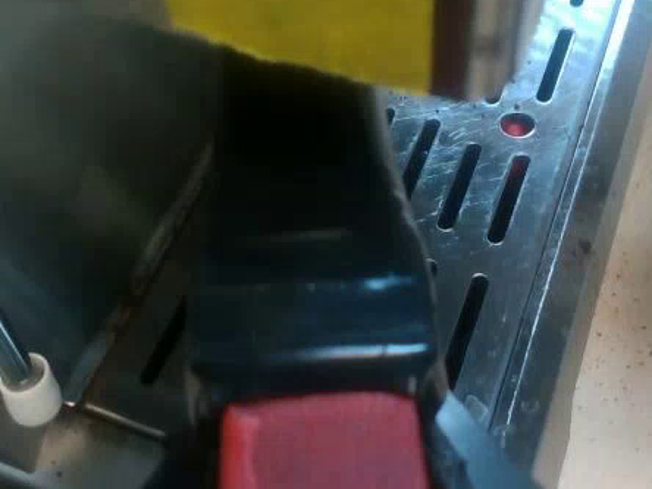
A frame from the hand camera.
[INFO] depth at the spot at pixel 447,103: 30.8 centimetres
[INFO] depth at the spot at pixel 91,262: 24.8 centimetres
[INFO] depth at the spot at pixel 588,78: 31.0 centimetres
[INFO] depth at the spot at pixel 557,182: 28.6 centimetres
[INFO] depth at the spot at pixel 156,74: 25.9 centimetres
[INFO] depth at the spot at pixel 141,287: 26.9 centimetres
